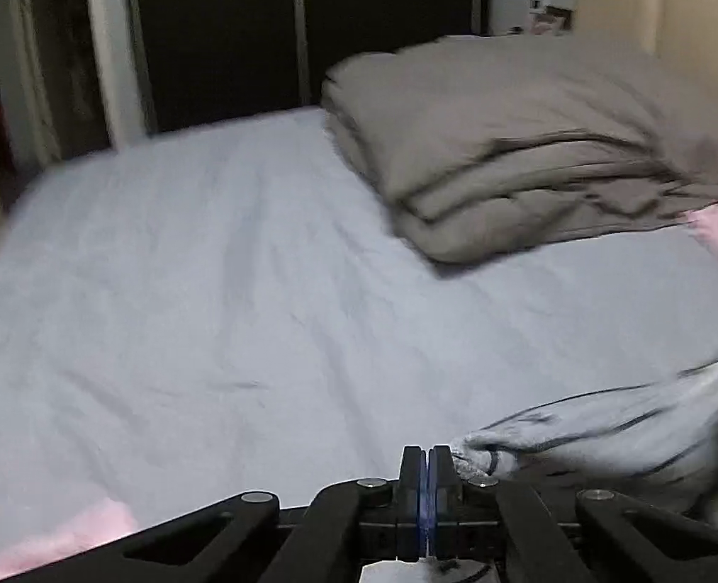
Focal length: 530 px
does the bed at (215, 285) exceed 100cm in distance from the camera No.
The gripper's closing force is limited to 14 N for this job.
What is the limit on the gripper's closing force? The closing force is limited to 14 N.
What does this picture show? A black gripper is held over a bed with a pale sheet, a folded brown-grey cover and a black-and-white patterned cloth on it.
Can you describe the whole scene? A bed with a pale bluish-grey sheet fills most of the view, with a folded brown-grey cover at the upper right and a white cloth with dark lines at the lower right. Bits of pink show at the left and right edges, and a black gripper reaches in from the bottom. Dark panels stand behind the bed.
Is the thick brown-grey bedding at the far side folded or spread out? It is folded into a thick pile.
